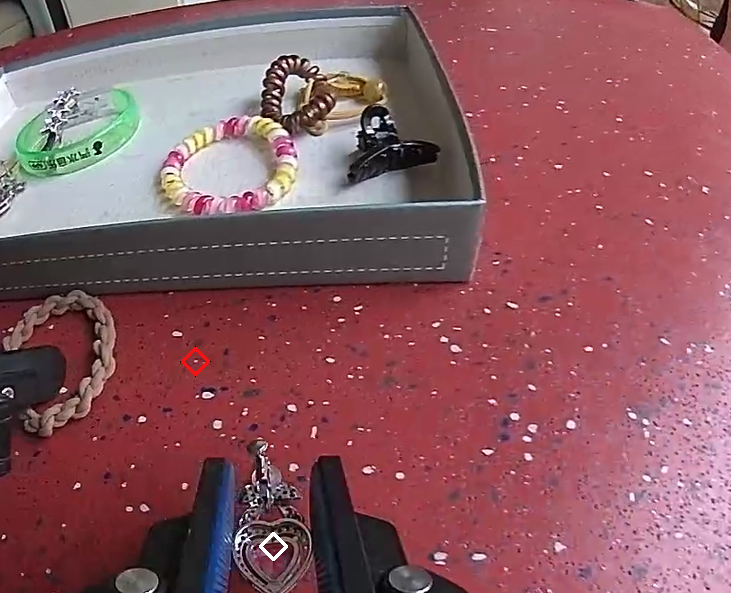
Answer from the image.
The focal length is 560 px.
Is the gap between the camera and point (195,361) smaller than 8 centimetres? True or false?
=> False
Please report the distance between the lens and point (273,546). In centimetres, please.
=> 11.4 centimetres
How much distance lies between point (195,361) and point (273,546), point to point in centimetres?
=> 8.1 centimetres
